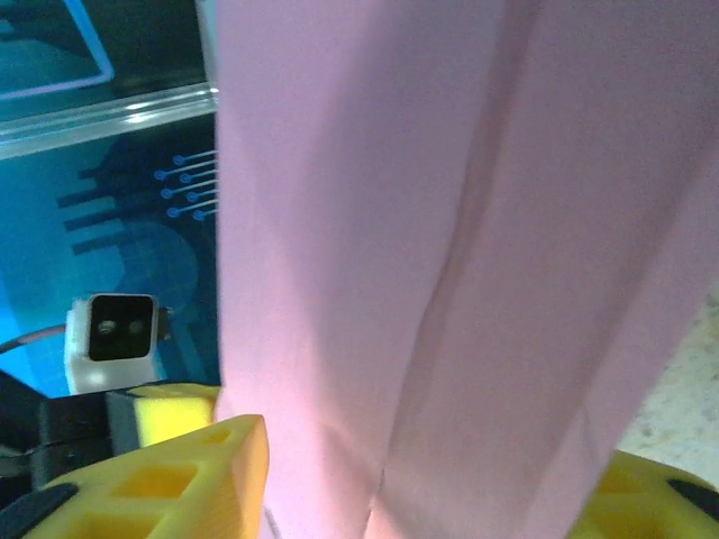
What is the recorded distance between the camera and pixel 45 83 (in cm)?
66.7

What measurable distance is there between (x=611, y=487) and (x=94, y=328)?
28.6cm

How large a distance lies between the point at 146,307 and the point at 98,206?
0.573 m

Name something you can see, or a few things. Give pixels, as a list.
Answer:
- pink panel (449,225)

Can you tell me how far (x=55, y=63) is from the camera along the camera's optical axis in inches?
25.09

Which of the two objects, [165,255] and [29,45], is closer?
[29,45]

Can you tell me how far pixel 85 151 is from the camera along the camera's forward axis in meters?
0.762

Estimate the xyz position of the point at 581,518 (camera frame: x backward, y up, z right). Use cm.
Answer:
(-5.5, -3.1, 2.8)

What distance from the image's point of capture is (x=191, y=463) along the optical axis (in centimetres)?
7.0

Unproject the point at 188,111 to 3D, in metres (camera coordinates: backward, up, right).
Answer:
(-0.802, 0.298, -0.317)

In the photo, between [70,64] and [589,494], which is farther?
[70,64]

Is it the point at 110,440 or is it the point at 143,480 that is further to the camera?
the point at 110,440

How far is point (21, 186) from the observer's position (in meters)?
0.727

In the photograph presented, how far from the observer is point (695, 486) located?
0.061m

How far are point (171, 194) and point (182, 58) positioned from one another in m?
0.227

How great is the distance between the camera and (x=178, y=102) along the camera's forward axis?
0.795 meters

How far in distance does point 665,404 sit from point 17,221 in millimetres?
892

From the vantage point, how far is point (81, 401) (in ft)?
0.813
